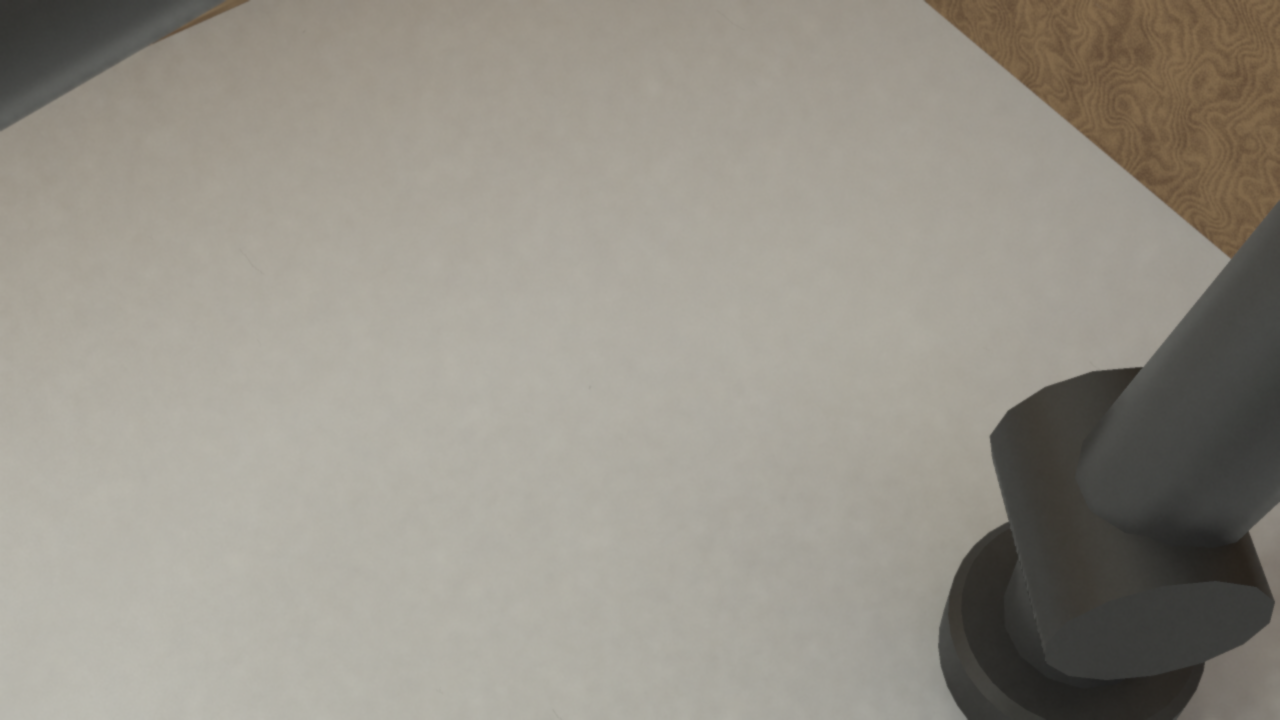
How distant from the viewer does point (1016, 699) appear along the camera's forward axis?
503mm

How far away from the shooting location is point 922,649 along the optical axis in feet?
1.809

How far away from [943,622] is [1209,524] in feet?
0.472

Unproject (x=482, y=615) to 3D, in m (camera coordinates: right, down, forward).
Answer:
(-0.060, 0.097, 0.565)

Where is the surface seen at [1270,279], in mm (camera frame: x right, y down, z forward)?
(152, -19, 357)

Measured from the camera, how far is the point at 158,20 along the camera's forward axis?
134 mm

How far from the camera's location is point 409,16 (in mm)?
757

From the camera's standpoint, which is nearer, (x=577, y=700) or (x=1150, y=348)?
(x=577, y=700)

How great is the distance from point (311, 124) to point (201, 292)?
0.352ft

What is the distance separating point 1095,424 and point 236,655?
0.323m

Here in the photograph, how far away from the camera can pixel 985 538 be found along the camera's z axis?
0.541 metres

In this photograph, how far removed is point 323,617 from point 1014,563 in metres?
0.259

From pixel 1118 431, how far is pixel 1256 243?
7.5 cm

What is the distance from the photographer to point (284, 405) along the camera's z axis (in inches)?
24.53

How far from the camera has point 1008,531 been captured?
53.9 centimetres

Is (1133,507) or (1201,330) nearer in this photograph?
(1201,330)

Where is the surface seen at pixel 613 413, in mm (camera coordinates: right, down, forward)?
(-11, 22, 615)

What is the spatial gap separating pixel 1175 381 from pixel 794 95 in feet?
1.166

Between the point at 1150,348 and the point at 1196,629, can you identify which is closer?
the point at 1196,629

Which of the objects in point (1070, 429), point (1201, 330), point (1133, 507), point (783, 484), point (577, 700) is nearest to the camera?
point (1201, 330)

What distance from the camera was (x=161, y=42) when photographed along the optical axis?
752mm

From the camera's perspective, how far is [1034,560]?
450mm

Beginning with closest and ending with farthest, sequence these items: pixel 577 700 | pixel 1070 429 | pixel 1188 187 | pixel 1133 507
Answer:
pixel 1133 507 → pixel 1070 429 → pixel 577 700 → pixel 1188 187
